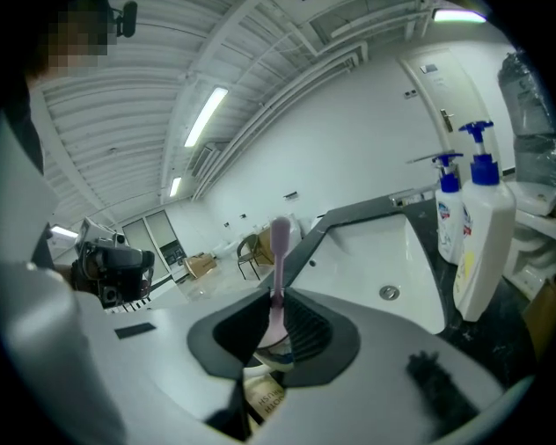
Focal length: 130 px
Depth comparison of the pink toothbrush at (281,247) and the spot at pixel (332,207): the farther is the spot at pixel (332,207).
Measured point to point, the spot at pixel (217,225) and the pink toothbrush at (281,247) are 5.10 metres apart.
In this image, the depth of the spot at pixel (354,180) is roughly 1.89 metres.
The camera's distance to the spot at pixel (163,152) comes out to 1.90 metres.
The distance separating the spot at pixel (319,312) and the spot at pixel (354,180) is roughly 2.29 metres.
